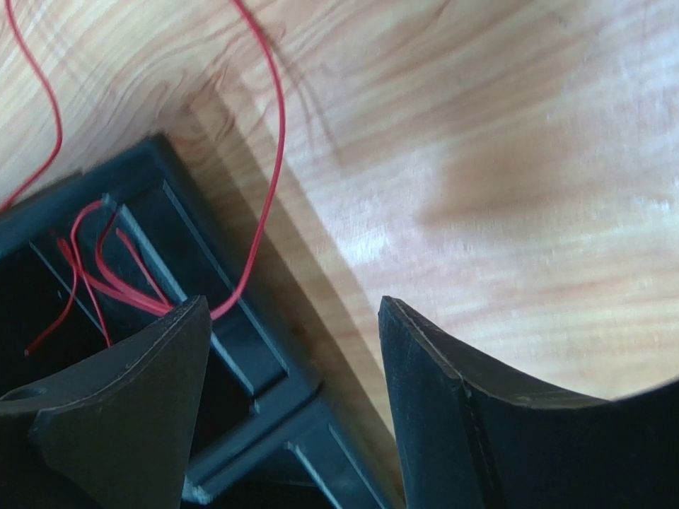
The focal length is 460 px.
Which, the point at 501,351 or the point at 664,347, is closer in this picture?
the point at 664,347

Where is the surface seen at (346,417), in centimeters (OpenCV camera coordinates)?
(0.3, 7.4, 20.7)

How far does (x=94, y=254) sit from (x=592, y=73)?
0.774ft

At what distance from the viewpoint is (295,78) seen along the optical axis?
15.1 cm

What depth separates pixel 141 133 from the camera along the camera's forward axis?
18.6 cm

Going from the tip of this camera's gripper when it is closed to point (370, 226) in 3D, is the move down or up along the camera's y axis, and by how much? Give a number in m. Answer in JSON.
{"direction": "up", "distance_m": 0.027}

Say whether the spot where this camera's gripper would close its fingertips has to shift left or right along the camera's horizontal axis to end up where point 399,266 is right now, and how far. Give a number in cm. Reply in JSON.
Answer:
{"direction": "right", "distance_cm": 3.8}

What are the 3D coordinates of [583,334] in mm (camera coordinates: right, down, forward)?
(86, 29, 170)

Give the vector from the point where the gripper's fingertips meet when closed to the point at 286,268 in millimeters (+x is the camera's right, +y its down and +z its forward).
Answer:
(-8, -10, 52)

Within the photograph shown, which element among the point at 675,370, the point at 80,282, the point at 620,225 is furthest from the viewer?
the point at 80,282

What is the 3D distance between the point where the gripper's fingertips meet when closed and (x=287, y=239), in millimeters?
49

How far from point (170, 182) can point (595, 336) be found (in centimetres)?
15.8

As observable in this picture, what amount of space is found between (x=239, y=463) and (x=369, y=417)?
81 millimetres

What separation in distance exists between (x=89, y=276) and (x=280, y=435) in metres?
0.152

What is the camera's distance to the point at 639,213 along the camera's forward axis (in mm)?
141

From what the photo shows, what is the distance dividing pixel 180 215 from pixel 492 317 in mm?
122

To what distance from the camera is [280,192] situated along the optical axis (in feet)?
0.588

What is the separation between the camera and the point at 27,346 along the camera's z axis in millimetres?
246

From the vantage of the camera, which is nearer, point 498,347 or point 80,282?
point 498,347

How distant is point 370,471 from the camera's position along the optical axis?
0.699 ft

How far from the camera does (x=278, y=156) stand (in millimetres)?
169

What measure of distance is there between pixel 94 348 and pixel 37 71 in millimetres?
171

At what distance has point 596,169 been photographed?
0.453 feet

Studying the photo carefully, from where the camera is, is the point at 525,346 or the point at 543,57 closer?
the point at 543,57

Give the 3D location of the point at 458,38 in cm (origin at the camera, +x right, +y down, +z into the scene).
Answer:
(3.3, -6.0, 13.0)

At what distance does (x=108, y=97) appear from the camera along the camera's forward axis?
0.181 metres

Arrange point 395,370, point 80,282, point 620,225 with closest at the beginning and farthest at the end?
point 395,370
point 620,225
point 80,282
